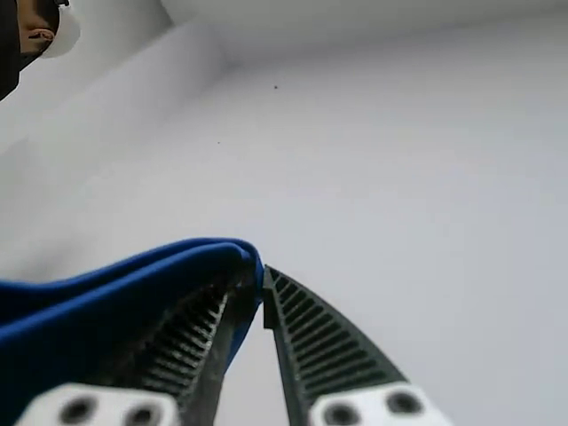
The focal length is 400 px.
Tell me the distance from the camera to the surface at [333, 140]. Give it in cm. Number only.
56.5
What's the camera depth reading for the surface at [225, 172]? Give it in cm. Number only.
62.7
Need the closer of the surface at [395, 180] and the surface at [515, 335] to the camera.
surface at [515, 335]
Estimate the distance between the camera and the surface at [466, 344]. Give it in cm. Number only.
28.4
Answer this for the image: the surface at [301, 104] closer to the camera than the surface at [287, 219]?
Nope.
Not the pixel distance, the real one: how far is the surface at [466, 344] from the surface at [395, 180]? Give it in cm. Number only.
20.6
